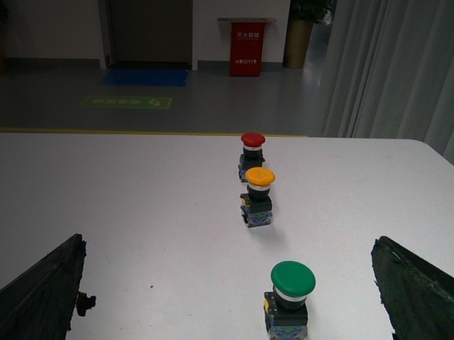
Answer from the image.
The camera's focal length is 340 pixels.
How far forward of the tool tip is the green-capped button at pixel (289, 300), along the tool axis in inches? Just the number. 4.6
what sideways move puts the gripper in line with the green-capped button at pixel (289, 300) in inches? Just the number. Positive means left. -2.8
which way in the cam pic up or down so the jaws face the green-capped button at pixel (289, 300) down
